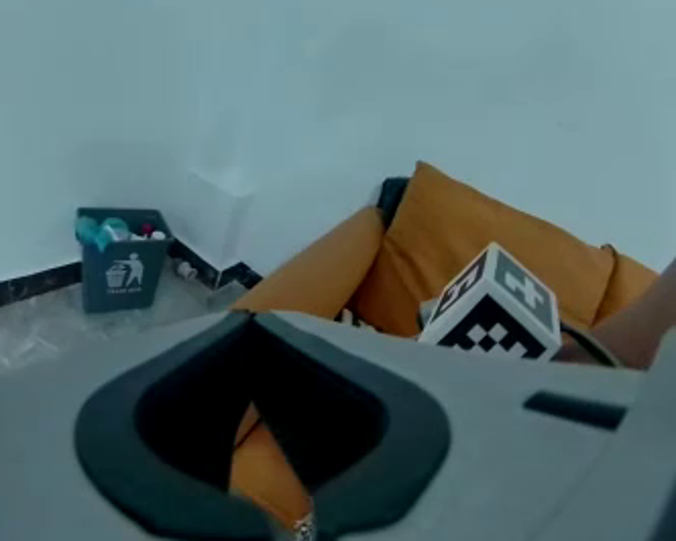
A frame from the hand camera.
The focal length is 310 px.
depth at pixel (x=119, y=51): 0.508 m
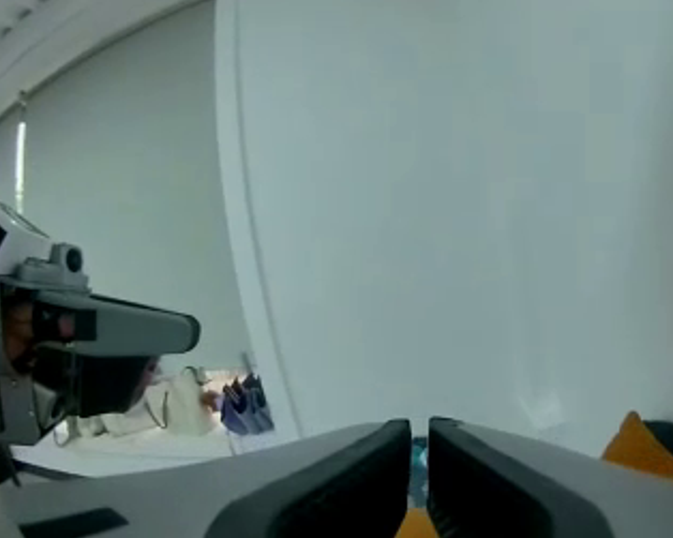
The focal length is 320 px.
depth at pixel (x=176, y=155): 1.447 m
